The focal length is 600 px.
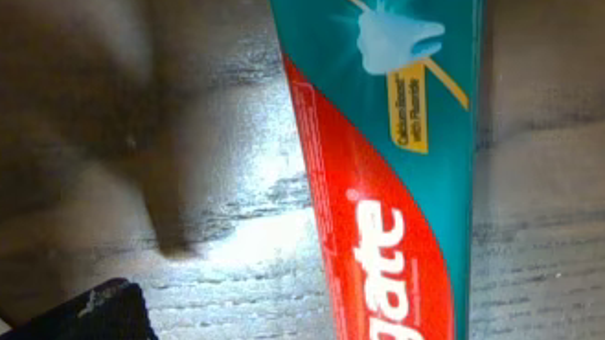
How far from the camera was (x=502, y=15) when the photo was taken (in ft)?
0.259

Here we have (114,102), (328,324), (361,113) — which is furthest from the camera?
(328,324)

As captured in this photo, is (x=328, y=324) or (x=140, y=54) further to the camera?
(x=328, y=324)

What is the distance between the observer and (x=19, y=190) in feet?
0.359

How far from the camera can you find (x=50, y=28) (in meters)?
0.091

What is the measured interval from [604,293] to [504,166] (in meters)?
0.035

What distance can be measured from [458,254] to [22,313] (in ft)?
0.287

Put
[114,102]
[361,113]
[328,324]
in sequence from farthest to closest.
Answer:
[328,324]
[114,102]
[361,113]

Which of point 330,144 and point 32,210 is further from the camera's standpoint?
point 32,210

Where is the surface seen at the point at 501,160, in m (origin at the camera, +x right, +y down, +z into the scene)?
(0.032, -0.001, 0.092)

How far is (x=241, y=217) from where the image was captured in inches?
4.19

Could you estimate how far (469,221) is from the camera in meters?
0.083

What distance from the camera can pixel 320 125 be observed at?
0.076 meters

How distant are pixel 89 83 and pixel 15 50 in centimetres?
1.1

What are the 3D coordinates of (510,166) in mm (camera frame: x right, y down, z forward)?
(34, 0, 93)

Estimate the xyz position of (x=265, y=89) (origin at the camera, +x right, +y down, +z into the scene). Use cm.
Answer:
(-0.5, -1.2, 9.2)

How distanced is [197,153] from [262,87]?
1.7 cm

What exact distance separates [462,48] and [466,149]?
1.4 centimetres

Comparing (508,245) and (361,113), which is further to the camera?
(508,245)

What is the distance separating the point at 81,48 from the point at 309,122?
1.50 inches

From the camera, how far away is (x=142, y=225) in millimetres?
110

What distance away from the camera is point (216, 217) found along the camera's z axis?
107 millimetres

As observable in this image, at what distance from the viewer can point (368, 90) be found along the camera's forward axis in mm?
70
